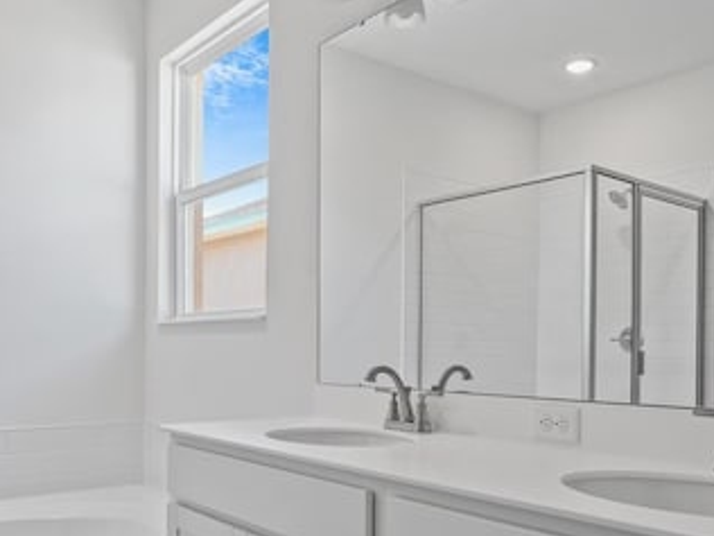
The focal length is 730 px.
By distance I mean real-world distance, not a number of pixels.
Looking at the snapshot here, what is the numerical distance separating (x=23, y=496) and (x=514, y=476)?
7.78 feet

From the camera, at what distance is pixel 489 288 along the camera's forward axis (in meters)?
1.81

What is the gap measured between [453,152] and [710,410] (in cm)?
86

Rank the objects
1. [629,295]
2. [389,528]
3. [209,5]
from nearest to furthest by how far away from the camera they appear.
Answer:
[389,528] < [629,295] < [209,5]

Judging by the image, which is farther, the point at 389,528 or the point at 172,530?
the point at 172,530

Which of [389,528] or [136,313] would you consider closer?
[389,528]

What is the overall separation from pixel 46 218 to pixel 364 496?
7.42ft

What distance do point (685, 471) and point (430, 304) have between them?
32.2 inches

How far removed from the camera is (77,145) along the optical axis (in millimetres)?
3121

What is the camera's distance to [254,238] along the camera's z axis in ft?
9.01

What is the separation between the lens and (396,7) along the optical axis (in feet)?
6.79

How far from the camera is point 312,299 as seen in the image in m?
2.29

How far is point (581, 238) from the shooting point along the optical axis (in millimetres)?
1619

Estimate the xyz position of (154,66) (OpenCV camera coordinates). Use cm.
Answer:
(-89, -87, 327)

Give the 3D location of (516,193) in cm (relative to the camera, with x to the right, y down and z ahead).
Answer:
(36, -16, 174)

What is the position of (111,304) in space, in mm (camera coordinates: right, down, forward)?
(-1083, 162, 3156)

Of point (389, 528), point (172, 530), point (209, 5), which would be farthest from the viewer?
point (209, 5)

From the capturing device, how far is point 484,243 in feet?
5.98

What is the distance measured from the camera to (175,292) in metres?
3.15

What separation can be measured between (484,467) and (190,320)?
1837 millimetres

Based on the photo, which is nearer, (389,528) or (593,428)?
(389,528)

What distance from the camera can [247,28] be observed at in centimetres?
287

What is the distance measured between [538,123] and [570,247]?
0.95 ft
